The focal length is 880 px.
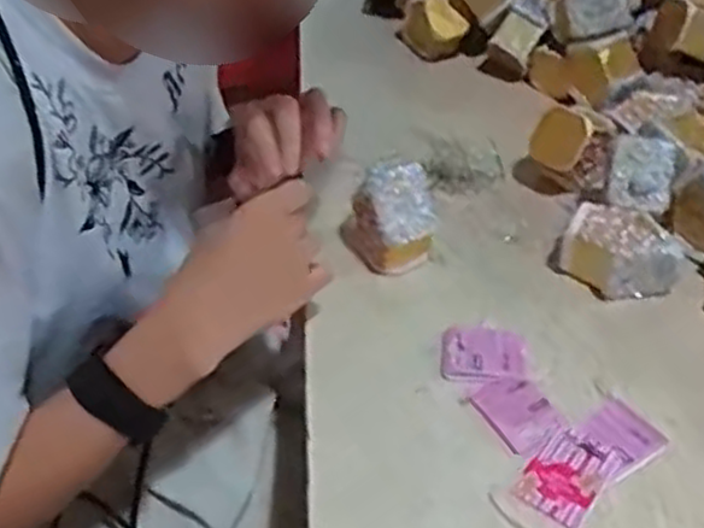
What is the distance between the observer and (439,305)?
2.125 feet

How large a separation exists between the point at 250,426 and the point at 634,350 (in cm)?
31.4

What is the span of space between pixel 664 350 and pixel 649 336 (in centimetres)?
1.5

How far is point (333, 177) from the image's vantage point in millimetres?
784

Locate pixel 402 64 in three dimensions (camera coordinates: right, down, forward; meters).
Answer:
(0.055, -0.220, 0.960)

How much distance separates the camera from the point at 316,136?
2.129 feet

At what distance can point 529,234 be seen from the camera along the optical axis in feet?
2.386

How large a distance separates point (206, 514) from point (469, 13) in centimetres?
55.2

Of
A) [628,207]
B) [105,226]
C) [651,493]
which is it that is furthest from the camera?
[628,207]

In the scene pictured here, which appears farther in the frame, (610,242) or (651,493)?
(610,242)

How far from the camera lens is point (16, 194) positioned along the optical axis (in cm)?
50.2

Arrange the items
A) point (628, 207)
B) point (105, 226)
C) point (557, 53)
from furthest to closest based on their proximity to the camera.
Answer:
1. point (557, 53)
2. point (628, 207)
3. point (105, 226)

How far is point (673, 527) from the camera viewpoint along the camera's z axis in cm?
51.7

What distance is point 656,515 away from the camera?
52.3 cm

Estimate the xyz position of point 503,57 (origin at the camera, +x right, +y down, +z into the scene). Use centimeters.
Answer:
(15.3, -20.9, 87.8)

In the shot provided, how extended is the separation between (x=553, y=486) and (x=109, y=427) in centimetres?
27.4

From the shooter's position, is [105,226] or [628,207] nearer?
[105,226]

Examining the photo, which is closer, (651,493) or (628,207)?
(651,493)

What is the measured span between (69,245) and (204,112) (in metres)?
0.221

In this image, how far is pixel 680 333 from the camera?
638 mm

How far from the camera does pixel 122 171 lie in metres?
0.625

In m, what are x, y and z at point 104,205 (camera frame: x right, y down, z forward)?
(-0.166, -0.040, 0.598)

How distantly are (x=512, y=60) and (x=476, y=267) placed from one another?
0.286 m
